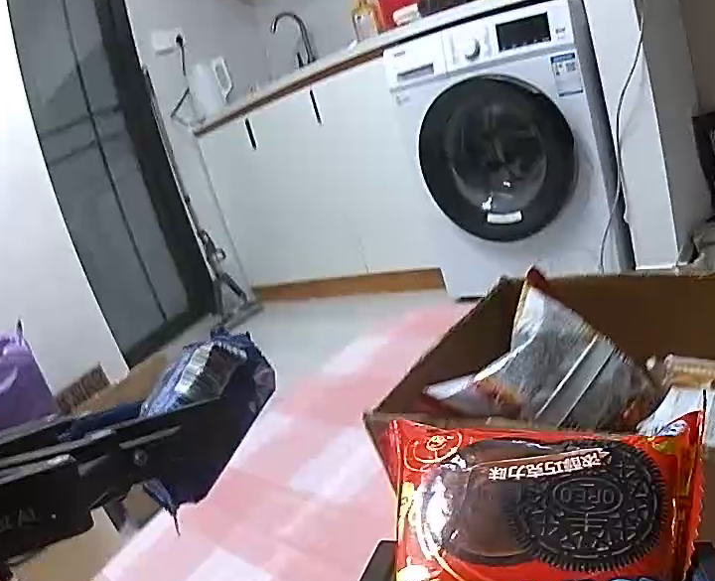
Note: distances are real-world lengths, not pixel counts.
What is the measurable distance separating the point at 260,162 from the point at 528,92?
1372 millimetres

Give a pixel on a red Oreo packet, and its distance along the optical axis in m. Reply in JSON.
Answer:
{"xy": [547, 526], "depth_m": 0.091}

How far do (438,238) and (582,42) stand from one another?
0.857 m

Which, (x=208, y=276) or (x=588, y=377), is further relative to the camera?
(x=208, y=276)

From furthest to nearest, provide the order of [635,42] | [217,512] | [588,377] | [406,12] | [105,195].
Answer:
[105,195], [406,12], [635,42], [217,512], [588,377]

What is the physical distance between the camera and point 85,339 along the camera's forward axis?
70.91 inches

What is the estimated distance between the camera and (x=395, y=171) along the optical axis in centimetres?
218.5

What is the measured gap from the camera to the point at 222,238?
118.87 inches

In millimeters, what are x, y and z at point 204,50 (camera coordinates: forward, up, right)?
(2877, 1215, -841)

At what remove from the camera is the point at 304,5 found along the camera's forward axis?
2660 mm

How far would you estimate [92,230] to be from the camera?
2672 millimetres

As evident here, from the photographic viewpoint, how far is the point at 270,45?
2902mm

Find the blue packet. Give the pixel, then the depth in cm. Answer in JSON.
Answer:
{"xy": [210, 377], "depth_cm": 23.0}

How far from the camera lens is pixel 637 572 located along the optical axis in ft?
0.267

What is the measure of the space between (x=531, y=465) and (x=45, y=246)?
1959 mm

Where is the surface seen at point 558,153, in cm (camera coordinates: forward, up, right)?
(163.7, 40.1, 54.4)

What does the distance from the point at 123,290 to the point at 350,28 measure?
60.10 inches

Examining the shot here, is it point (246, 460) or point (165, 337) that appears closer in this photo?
point (246, 460)

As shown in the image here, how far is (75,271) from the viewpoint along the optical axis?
1.809 metres
